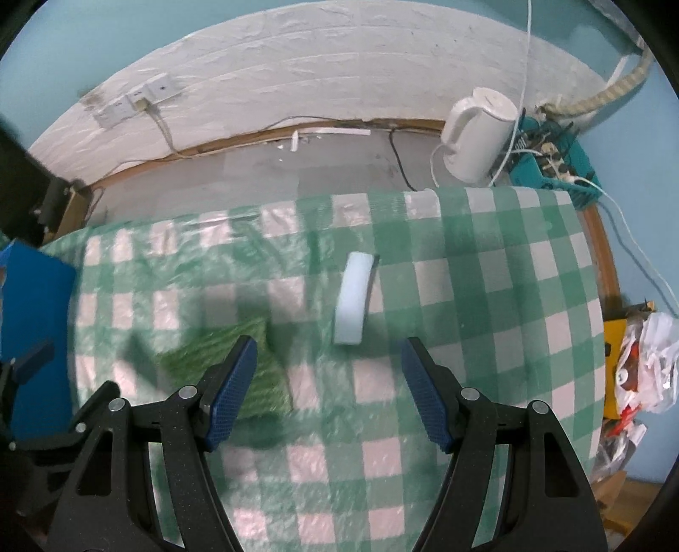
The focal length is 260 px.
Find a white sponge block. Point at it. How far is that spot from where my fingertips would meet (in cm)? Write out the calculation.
Where the fingertips would meet: at (330, 347), depth ~ 12.9 cm
White sponge block: at (352, 297), depth ~ 18.9 cm
Forward = object depth - fingertip depth = 18.9 - 12.9 = 6.0 cm
Right of the fingertips ~ 1.7 cm
Down from the fingertips ~ -2.0 cm
Distance = sqrt(forward**2 + right**2 + down**2) = sqrt(6.0**2 + 1.7**2 + (-2.0)**2) = 6.5 cm
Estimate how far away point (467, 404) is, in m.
0.067
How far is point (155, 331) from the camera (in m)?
0.200
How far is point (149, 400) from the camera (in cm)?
18.2
